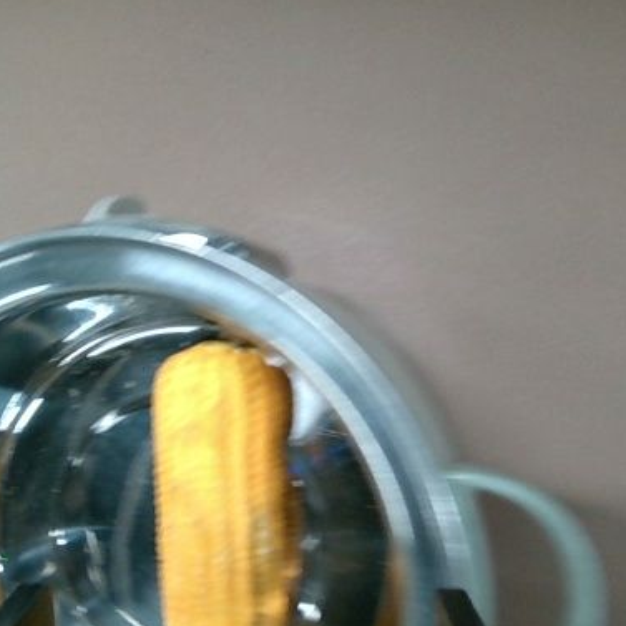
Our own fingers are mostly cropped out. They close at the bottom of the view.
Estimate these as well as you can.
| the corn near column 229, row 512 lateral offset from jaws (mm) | 8 left |
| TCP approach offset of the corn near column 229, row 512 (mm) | 37 |
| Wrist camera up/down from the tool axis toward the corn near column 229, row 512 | up |
